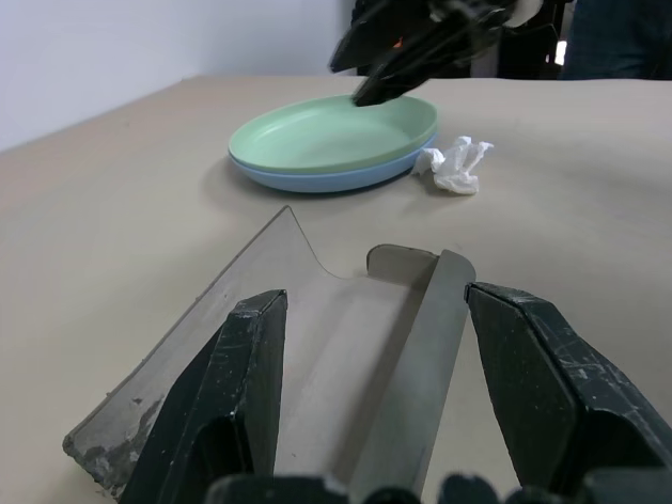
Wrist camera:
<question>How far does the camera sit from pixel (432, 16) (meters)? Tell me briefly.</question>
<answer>The photo places pixel (432, 16) at a depth of 0.247 m.</answer>
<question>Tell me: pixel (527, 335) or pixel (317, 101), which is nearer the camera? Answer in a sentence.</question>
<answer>Comparing how far pixel (527, 335) and pixel (317, 101) are from the camera, the nearer is pixel (527, 335).</answer>
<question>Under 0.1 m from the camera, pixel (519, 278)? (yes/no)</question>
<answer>No.</answer>
